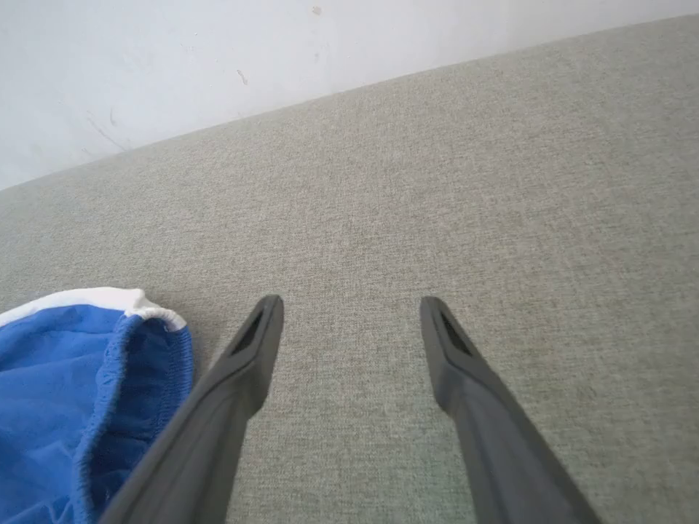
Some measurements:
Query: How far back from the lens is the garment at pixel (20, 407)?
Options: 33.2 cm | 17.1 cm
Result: 17.1 cm
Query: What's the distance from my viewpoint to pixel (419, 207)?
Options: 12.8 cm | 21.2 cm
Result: 21.2 cm
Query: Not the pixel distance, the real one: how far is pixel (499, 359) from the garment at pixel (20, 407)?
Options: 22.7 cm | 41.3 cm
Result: 22.7 cm
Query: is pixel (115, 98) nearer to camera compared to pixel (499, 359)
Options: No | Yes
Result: No
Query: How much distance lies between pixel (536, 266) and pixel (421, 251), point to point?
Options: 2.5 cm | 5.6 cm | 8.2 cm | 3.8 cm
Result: 5.6 cm
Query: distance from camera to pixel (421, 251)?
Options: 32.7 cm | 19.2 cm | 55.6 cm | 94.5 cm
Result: 19.2 cm
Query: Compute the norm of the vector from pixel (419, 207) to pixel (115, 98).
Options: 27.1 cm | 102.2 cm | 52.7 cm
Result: 52.7 cm
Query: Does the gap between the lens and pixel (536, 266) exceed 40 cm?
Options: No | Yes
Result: No
